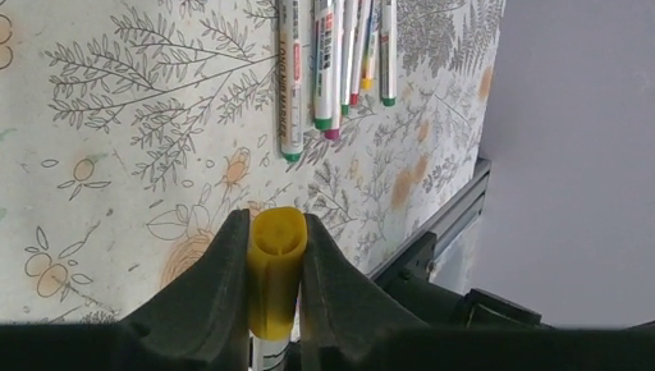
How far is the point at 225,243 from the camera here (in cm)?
11.5

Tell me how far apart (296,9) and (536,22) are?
480 millimetres

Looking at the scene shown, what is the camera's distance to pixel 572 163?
68.9 centimetres

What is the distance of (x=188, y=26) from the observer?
21.6cm

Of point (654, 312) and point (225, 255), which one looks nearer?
point (225, 255)

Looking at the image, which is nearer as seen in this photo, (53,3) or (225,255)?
(225,255)

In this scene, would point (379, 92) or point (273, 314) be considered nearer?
point (273, 314)

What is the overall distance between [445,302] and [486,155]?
31.8 cm

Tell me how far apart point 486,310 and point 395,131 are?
0.16 meters

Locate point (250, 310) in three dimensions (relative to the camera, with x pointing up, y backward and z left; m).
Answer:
(-0.028, -0.124, 0.018)

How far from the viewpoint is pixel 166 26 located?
0.21 metres

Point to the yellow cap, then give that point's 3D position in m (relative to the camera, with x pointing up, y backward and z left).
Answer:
(276, 269), at (-0.017, -0.114, 0.011)

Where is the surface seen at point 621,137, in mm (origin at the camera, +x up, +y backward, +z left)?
(56, -650, -335)

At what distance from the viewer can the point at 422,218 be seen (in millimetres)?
570

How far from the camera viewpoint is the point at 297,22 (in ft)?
0.86

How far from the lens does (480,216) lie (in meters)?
0.78

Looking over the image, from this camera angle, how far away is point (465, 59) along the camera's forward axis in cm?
54.3

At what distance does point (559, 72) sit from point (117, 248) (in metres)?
0.59
